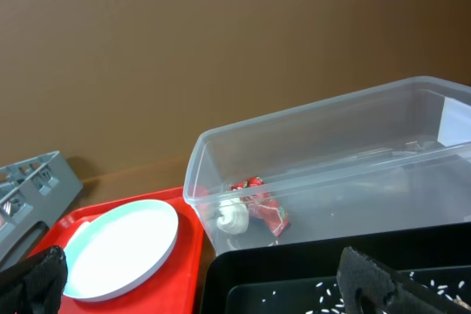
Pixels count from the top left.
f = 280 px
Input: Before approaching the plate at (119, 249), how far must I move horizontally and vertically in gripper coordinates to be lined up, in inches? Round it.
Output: left: 5 inches, down: 9 inches
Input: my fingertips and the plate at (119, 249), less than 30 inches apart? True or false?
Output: true
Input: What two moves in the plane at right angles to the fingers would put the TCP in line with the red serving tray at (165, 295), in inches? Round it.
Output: left: 2 inches, down: 8 inches
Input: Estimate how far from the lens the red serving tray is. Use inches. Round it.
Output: around 12 inches
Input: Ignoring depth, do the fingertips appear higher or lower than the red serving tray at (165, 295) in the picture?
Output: higher
